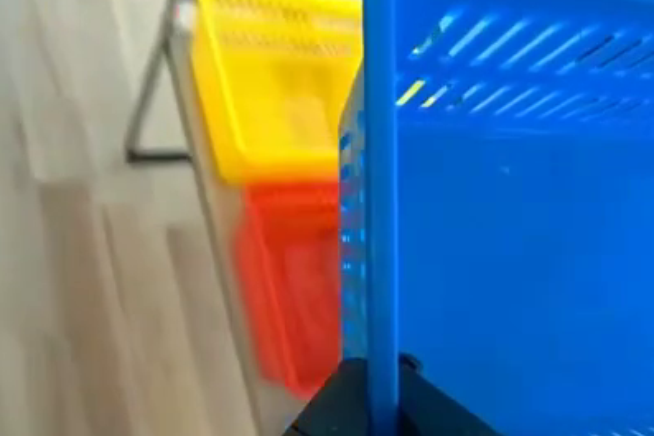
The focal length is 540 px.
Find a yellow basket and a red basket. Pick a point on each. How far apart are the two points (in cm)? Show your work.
Yellow basket: pixel (275, 38), depth ≈ 35.8 cm
Red basket: pixel (287, 257), depth ≈ 34.2 cm
Difference across the image ≈ 14.9 cm
Depth difference = 35.8 - 34.2 = 1.6 cm
Distance = √(difference across the image² + depth difference²) = √(14.9² + 1.6²) = 15.0 cm
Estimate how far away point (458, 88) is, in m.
0.164
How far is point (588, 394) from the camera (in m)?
0.207
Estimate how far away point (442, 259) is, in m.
0.188
